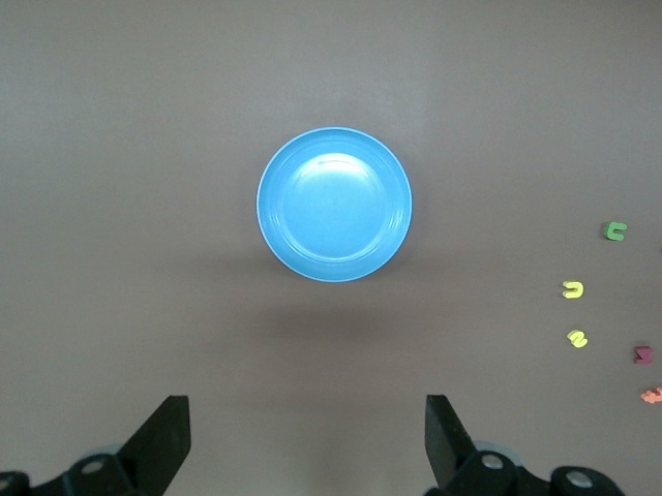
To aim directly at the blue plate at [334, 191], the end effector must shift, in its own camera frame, up.
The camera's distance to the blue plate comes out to 520 millimetres.
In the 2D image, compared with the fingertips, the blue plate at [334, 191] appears higher.
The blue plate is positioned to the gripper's right.
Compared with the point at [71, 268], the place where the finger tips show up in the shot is lower.
